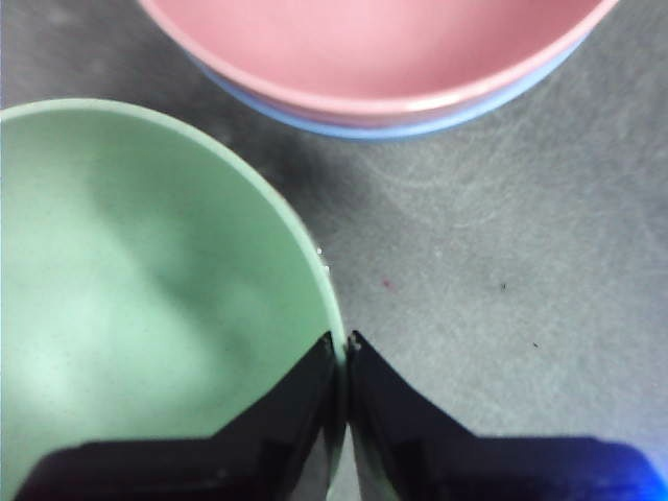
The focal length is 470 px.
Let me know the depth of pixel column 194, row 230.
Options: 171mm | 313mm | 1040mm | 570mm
171mm
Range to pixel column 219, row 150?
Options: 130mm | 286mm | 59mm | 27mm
130mm
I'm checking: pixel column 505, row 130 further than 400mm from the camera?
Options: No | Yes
No
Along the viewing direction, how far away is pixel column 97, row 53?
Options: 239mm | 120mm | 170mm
239mm
